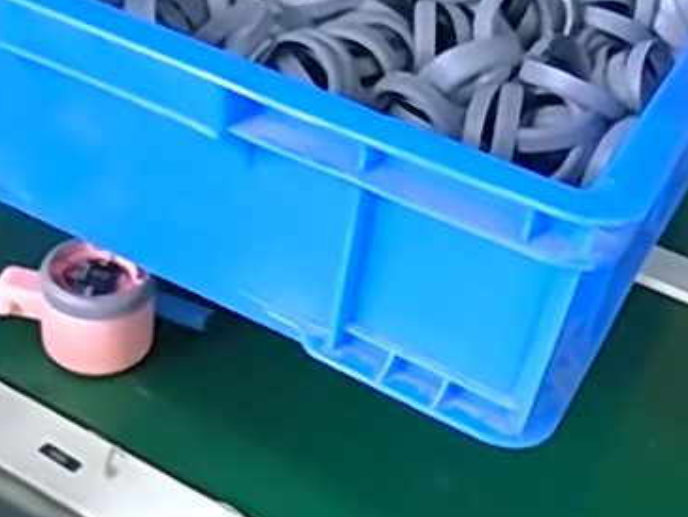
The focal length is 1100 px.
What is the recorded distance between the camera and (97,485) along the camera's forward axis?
53.0cm

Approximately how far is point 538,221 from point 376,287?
0.082 meters

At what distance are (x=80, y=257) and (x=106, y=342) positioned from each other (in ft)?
0.156

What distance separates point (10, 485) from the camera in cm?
53.2

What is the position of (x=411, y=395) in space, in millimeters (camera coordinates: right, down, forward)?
(27, 55, 445)

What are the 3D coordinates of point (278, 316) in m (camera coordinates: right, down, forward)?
(-0.028, 0.024, 0.475)

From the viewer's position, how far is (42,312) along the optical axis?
585 millimetres

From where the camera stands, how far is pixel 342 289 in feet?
1.454

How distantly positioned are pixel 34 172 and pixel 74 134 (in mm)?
29

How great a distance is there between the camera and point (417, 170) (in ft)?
1.326

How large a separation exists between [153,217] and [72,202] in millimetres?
42

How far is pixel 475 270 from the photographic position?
1.377ft

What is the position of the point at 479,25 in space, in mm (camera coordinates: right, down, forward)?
(76, -131, 617)

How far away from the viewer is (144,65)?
415mm

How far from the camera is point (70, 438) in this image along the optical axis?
544mm

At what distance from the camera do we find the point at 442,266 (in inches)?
16.74
